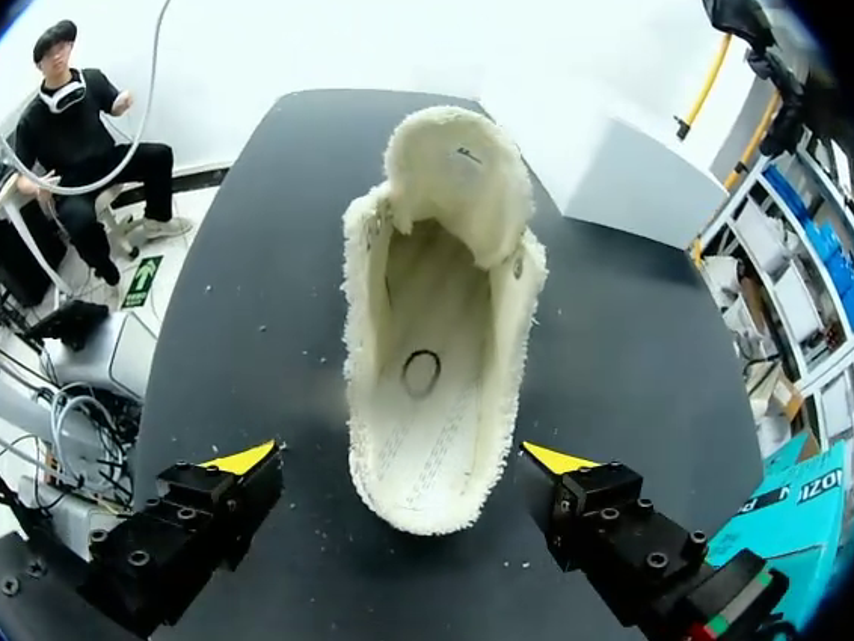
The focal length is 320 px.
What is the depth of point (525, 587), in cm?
13.8
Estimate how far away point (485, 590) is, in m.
0.138
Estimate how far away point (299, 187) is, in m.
0.283
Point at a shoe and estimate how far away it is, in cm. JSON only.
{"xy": [438, 328], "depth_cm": 20.6}
